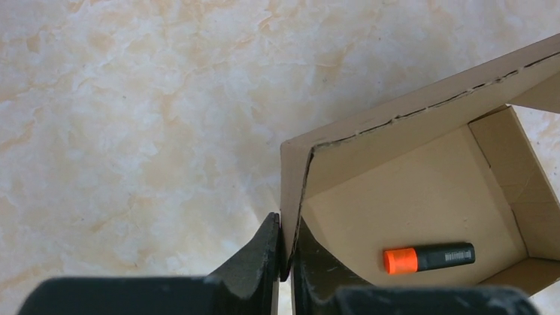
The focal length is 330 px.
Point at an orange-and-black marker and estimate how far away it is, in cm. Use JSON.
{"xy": [418, 258], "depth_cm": 36.1}
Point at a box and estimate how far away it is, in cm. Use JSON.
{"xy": [418, 173], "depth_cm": 38.6}
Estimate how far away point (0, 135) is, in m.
0.354
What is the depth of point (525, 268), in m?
0.372
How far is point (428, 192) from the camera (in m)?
0.386
